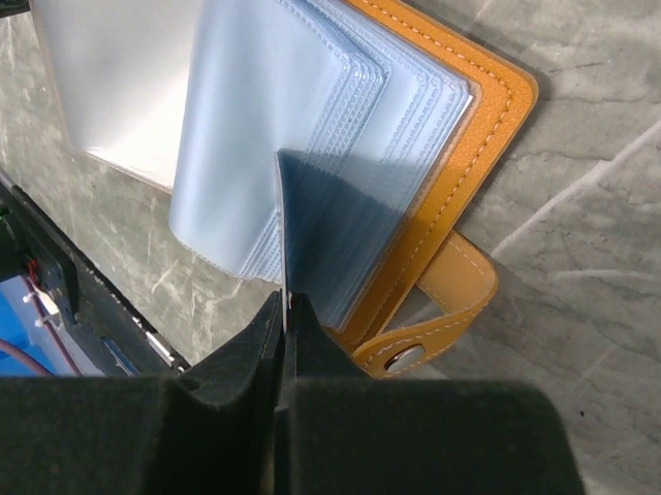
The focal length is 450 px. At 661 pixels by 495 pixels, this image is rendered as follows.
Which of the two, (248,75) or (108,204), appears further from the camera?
(108,204)

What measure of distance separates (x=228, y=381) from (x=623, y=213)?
0.083m

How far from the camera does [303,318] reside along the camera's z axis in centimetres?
11.5

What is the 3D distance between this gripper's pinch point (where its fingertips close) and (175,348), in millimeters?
154

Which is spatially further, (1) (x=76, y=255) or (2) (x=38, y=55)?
(1) (x=76, y=255)

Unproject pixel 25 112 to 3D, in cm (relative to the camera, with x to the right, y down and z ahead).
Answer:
(-21.3, -9.4, 29.8)

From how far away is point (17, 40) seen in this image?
26.2 cm

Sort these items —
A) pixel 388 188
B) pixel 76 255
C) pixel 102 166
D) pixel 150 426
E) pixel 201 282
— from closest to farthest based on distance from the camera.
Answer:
pixel 150 426 < pixel 388 188 < pixel 201 282 < pixel 102 166 < pixel 76 255

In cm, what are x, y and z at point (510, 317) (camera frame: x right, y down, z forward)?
(4.6, 1.8, 11.7)

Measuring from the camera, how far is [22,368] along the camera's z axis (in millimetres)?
537

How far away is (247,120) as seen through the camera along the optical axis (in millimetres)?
134

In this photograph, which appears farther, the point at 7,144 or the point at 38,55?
the point at 7,144

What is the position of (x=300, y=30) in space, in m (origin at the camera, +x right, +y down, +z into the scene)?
(-0.008, -0.055, 0.112)

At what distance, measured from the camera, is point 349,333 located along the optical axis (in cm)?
13.9

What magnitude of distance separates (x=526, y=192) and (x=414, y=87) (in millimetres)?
35

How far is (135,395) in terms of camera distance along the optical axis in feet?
0.104

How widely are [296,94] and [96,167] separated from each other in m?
0.182

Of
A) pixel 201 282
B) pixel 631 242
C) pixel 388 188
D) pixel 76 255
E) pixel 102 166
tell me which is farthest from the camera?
pixel 76 255

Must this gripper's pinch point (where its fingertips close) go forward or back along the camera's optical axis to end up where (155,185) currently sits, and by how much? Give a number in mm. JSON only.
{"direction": "forward", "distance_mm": 58}

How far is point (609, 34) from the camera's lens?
0.273ft

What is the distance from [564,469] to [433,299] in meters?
0.097

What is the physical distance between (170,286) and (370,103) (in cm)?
17.6

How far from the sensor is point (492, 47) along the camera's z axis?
96mm

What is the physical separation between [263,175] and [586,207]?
0.088 m

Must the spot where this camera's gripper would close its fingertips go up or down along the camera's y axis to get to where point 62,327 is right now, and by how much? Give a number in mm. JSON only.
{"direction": "down", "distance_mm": 62}

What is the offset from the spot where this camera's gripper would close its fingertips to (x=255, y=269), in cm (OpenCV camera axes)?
(-1.4, -1.0, 1.2)

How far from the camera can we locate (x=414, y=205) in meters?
0.114
